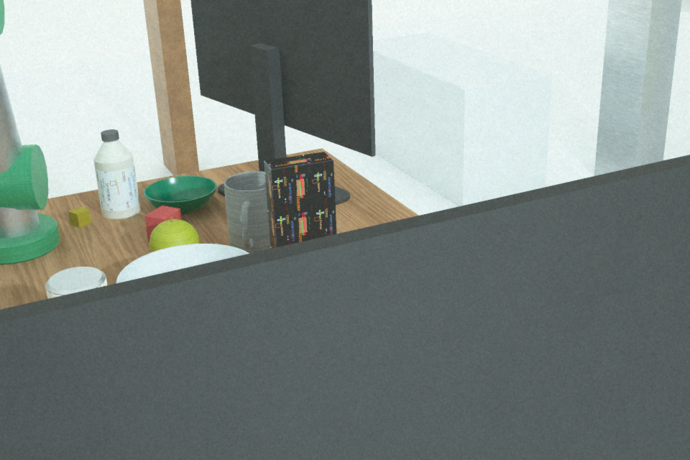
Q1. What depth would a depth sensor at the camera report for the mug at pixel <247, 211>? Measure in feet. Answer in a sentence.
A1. The distance between the lens and the mug at pixel <247, 211> is 4.5 ft.

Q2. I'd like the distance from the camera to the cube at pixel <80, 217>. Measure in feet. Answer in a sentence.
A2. The cube at pixel <80, 217> appears at a camera distance of 5.1 ft.

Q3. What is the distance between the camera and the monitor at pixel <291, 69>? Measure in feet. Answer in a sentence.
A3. Looking through the camera, the monitor at pixel <291, 69> is about 5.0 ft away.

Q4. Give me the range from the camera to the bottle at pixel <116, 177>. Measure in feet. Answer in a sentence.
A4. The scene depth at the bottle at pixel <116, 177> is 5.1 ft.

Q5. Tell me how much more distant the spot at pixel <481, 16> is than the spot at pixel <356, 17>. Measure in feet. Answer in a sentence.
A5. Behind the spot at pixel <356, 17>, at a greater camera distance, sits the spot at pixel <481, 16>, by 16.4 ft.

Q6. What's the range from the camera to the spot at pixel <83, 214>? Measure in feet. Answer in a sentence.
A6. Looking through the camera, the spot at pixel <83, 214> is about 5.1 ft away.

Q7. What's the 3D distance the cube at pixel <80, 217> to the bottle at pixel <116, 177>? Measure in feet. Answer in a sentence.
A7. A string stretched from the cube at pixel <80, 217> to the bottle at pixel <116, 177> would measure 0.3 ft.

